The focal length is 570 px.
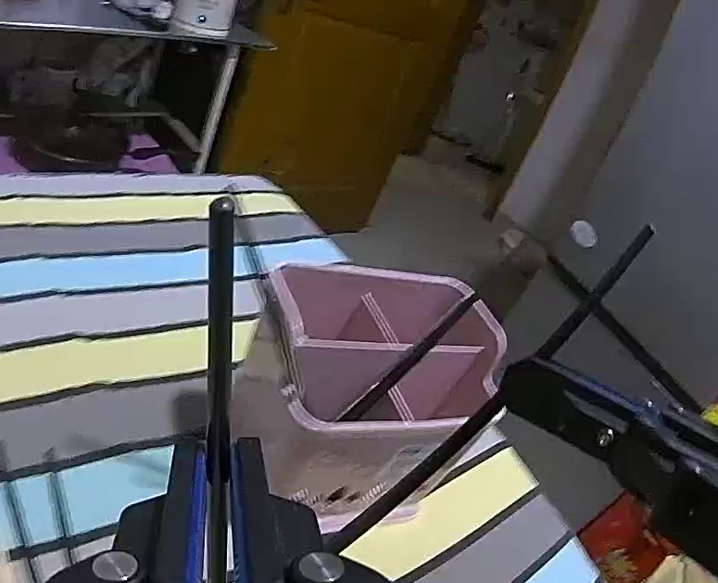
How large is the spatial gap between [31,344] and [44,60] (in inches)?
51.82

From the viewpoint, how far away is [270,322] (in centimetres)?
31.2

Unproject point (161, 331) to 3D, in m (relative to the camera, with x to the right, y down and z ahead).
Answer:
(-0.156, 0.032, 0.433)

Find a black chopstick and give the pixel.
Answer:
(221, 325)

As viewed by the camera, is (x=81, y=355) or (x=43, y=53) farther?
(x=43, y=53)

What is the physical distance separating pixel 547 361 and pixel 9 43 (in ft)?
5.077

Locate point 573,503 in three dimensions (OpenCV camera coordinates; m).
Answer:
(0.540, 0.490, 1.239)

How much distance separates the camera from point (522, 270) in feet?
9.292

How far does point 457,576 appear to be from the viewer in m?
0.368

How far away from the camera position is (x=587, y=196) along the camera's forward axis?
3.737 ft

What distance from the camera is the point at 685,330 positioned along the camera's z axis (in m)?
1.008

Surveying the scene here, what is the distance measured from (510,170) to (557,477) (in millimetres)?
2246

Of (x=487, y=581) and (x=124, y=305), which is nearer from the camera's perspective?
(x=487, y=581)

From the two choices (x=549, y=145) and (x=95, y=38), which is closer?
(x=95, y=38)

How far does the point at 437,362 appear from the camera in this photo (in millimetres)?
359

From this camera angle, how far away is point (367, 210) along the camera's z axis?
7.677ft

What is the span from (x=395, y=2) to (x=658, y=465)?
1.827m

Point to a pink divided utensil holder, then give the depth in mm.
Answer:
[382, 362], 334 mm

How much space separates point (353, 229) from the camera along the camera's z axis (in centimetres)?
235.6
